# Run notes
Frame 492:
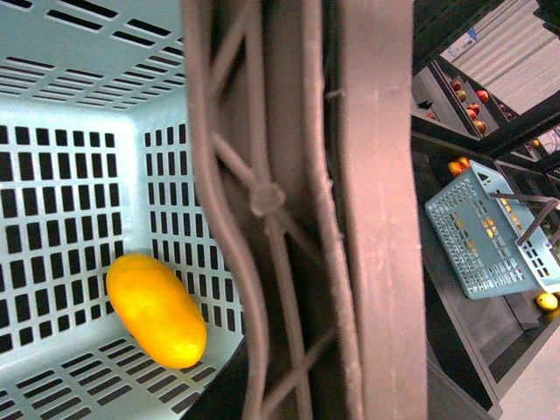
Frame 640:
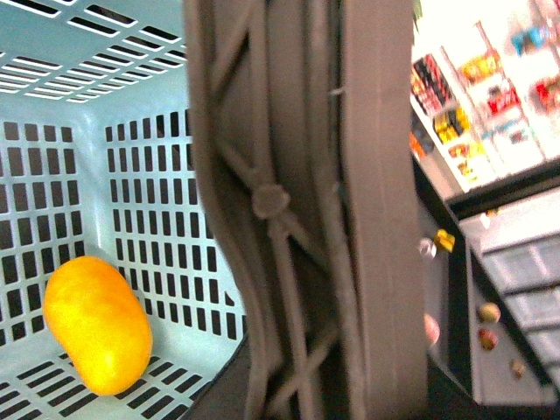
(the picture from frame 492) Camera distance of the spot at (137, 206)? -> 320 millimetres
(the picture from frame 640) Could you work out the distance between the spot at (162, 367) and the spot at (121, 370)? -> 39 millimetres
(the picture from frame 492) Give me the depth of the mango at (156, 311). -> 272 millimetres
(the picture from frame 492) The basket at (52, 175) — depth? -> 279 millimetres
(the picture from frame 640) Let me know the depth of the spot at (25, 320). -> 277 millimetres
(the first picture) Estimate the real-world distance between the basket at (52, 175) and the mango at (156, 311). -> 137 millimetres
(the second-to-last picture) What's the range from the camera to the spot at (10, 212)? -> 255 millimetres
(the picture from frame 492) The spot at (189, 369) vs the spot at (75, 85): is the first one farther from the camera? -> Yes
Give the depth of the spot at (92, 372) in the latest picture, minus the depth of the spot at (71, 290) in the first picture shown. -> -45 millimetres
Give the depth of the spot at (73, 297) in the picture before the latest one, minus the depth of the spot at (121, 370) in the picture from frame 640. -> 40 millimetres
